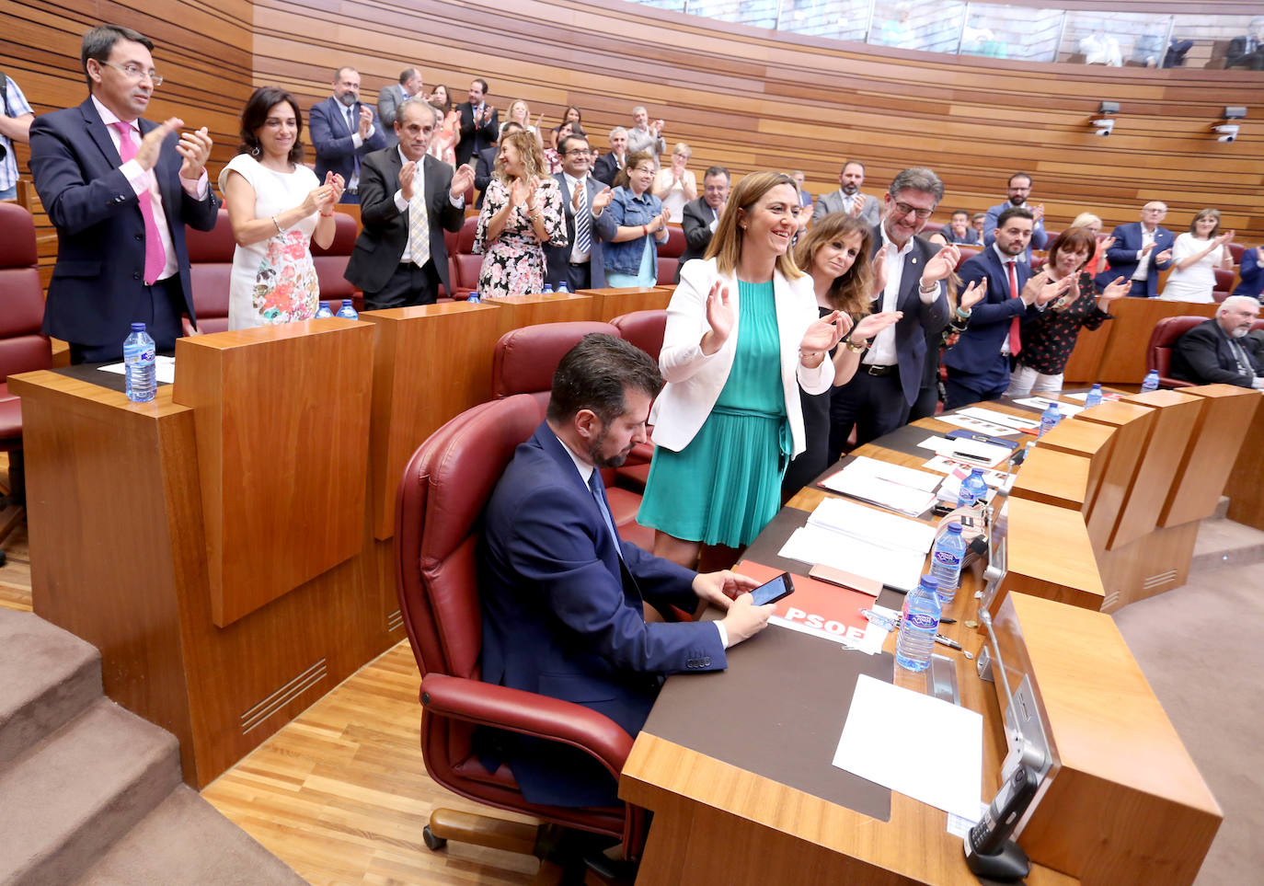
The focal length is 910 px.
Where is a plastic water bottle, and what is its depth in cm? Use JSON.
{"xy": [919, 626], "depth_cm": 182.5}
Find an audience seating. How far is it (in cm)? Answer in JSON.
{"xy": [455, 641], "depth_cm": 184.4}
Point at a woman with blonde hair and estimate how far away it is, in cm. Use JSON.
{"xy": [733, 375], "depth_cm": 265.0}
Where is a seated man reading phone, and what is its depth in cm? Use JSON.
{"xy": [588, 577], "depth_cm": 182.4}
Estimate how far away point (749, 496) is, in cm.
270.4
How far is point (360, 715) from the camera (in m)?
2.805
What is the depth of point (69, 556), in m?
2.450
